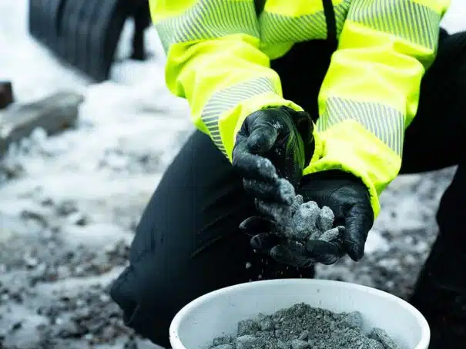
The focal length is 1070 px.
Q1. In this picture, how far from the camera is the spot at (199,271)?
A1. 5.2 feet.

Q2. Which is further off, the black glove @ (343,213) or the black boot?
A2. The black boot.

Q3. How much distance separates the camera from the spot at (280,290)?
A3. 4.3 feet.

